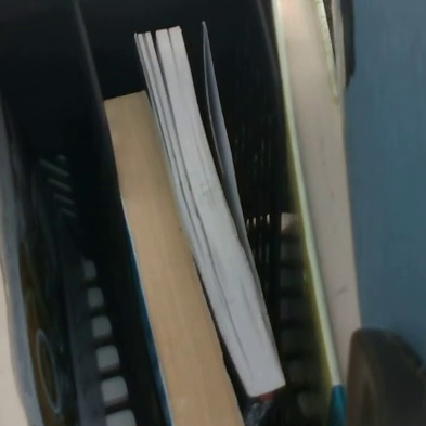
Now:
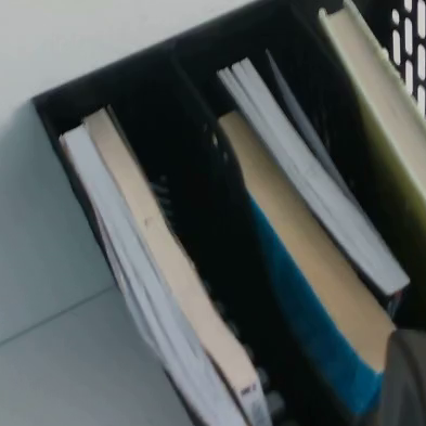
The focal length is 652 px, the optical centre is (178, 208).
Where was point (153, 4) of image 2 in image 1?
out of view
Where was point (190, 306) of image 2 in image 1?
out of view
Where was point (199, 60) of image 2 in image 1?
[113, 13]
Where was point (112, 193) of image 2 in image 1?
out of view
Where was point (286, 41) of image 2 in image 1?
[237, 19]
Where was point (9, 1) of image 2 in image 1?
out of view
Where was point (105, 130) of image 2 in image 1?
out of view
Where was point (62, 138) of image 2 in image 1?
out of view
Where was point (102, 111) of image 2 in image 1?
out of view
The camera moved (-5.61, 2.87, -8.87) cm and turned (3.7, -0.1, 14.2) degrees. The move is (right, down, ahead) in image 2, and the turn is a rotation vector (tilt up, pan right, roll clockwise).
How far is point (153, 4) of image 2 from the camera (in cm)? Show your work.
Same point in image 1: out of view, so can't triangulate
Depth by eye ~ 33.9 cm
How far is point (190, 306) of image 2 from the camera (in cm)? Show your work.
Same point in image 1: out of view, so can't triangulate
Depth by eye ~ 30.4 cm
